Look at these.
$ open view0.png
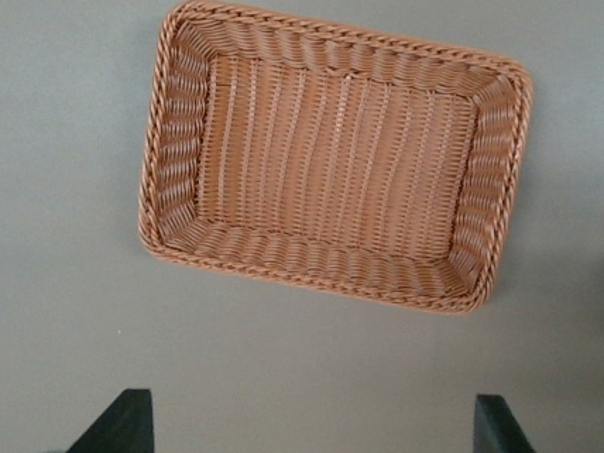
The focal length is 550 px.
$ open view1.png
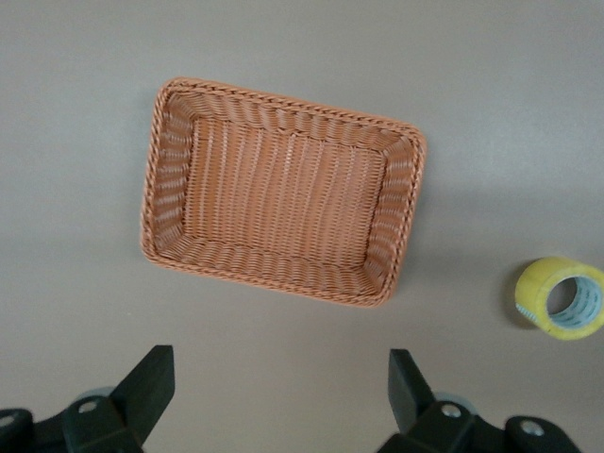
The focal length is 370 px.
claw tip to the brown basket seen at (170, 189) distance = 40.1 centimeters
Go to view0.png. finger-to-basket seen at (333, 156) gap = 42.3 centimeters
